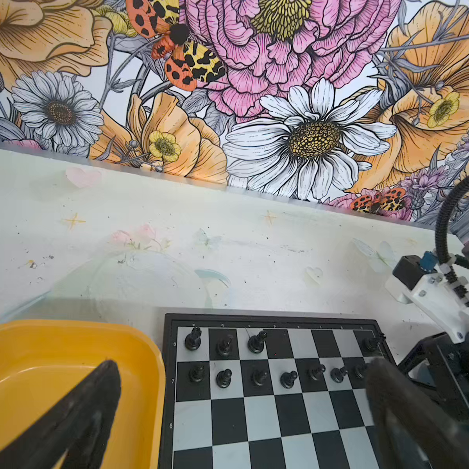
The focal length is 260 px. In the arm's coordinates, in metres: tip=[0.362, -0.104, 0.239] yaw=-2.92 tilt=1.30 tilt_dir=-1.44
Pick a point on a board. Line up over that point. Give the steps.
Board: at (245, 425)
Spot straight below the gripper: below the picture
Offset right in the picture ≈ 0.070 m
Offset up in the picture ≈ 0.032 m
Picture right, in the arm's axes = (cos(yaw), sin(yaw)) = (cos(-2.92), sin(-2.92)) = (-0.976, -0.220)
Picture up, in the arm's axes = (-sin(yaw), cos(yaw)) = (0.220, -0.976)
Move = offset right × picture right + offset up × picture up = 0.070 × (-0.976, -0.220) + 0.032 × (0.220, -0.976) = (-0.061, -0.047) m
Target = tip + move = (0.362, -0.104) + (-0.061, -0.047) = (0.301, -0.151) m
Length of the move = √((-0.061)² + (-0.047)²) = 0.077 m
Already lined up (within 0.02 m)? 0.077 ≥ 0.02, so no
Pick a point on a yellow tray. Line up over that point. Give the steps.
Yellow tray: at (0, 380)
Spot straight below the gripper: below the picture
Offset right in the picture ≈ -0.159 m
Offset up in the picture ≈ 0.053 m
Picture right, in the arm's axes = (cos(yaw), sin(yaw)) = (cos(-2.92), sin(-2.92)) = (-0.976, -0.220)
Picture up, in the arm's axes = (-sin(yaw), cos(yaw)) = (0.220, -0.976)
Move = offset right × picture right + offset up × picture up = -0.159 × (-0.976, -0.220) + 0.053 × (0.220, -0.976) = (0.167, -0.017) m
Target = tip + move = (0.362, -0.104) + (0.167, -0.017) = (0.529, -0.121) m
Length of the move = √(0.167² + (-0.017)²) = 0.168 m
Already lined up (within 0.02 m)? 0.168 ≥ 0.02, so no
